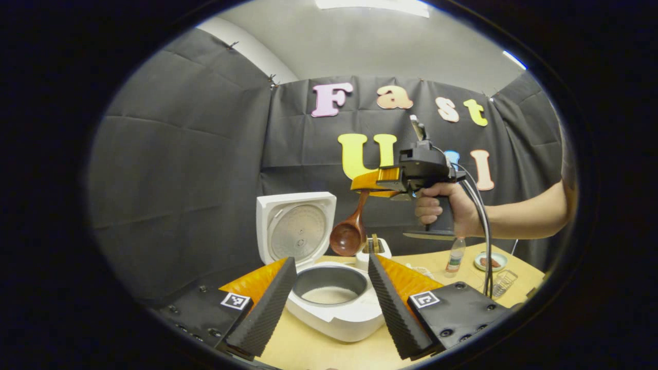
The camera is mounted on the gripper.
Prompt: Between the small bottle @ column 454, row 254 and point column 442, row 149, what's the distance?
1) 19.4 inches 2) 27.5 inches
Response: 2

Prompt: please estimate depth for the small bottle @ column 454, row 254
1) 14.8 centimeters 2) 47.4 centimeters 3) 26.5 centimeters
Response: 2

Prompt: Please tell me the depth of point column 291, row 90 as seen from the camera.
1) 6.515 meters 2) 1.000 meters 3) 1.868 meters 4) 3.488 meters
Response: 2

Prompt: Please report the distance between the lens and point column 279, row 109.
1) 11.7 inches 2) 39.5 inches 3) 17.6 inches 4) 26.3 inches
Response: 2

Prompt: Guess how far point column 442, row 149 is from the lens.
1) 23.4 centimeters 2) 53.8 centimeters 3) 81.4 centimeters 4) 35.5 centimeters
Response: 3

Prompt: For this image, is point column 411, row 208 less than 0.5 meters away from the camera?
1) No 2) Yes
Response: 1

